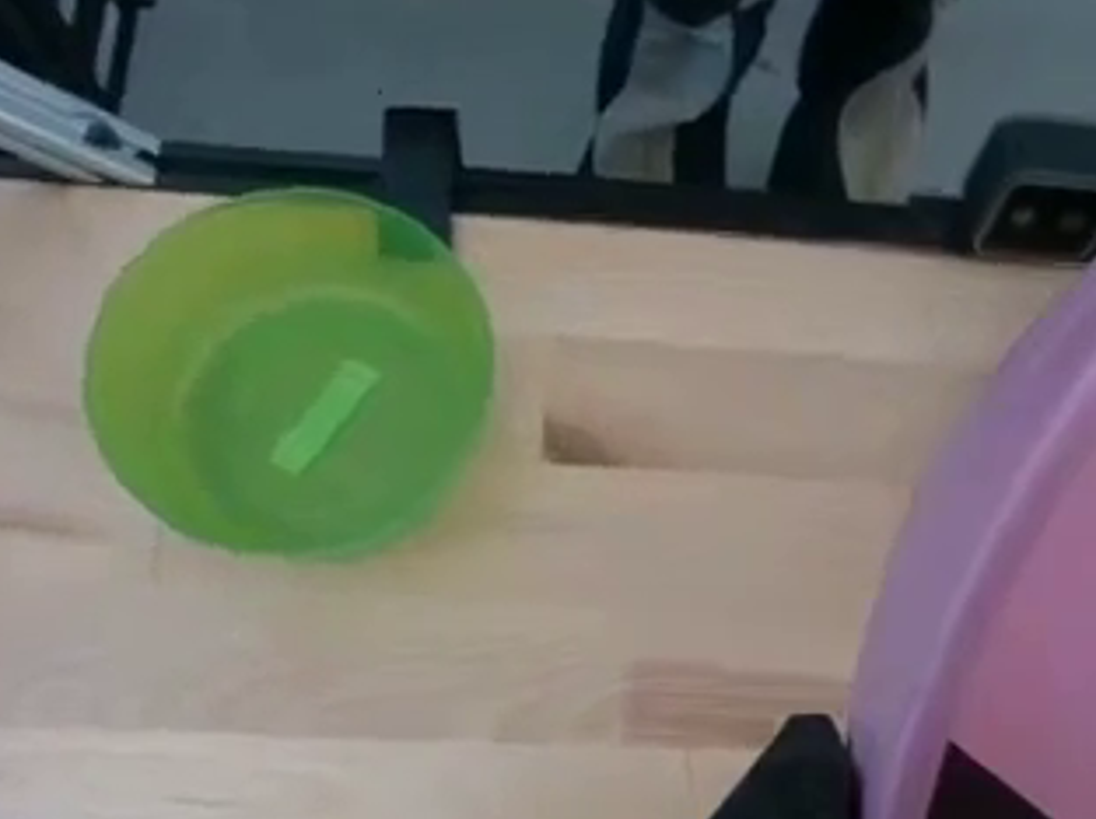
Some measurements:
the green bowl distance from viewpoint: 38cm
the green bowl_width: 12cm
